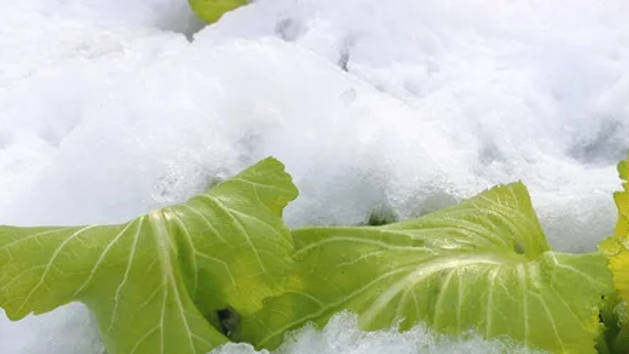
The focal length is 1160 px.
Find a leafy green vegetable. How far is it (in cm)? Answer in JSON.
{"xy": [448, 277], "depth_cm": 52.5}
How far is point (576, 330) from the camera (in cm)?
50.8
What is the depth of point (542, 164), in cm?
64.9
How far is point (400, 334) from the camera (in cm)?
51.5
